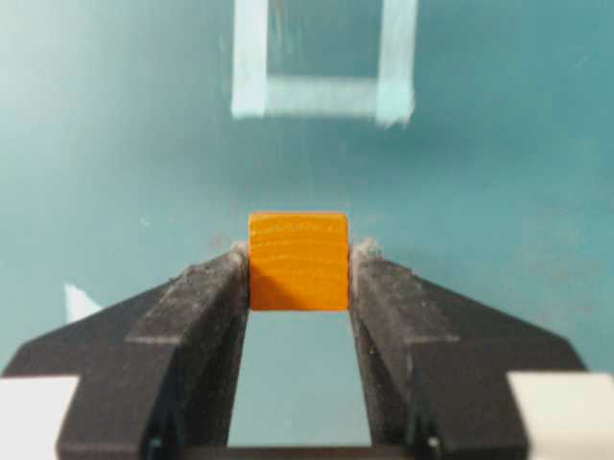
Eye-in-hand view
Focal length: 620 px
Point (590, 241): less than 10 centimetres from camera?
No.
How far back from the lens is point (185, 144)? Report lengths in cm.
I'd estimate 23.8 centimetres.
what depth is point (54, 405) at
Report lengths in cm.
It's 7.8 centimetres away.
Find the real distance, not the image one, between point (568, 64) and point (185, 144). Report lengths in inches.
The distance is about 5.9 inches.
